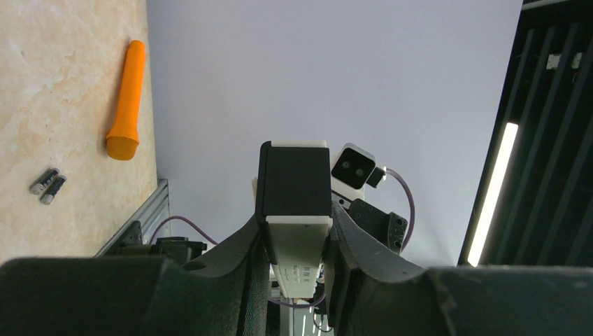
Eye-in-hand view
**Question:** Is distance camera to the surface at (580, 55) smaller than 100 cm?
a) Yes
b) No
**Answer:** b)

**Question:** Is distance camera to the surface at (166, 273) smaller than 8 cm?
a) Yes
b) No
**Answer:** a)

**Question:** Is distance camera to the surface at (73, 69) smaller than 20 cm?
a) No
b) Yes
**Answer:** a)

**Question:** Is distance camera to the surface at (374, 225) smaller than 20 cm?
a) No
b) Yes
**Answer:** a)

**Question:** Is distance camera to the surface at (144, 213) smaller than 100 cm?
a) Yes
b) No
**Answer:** a)

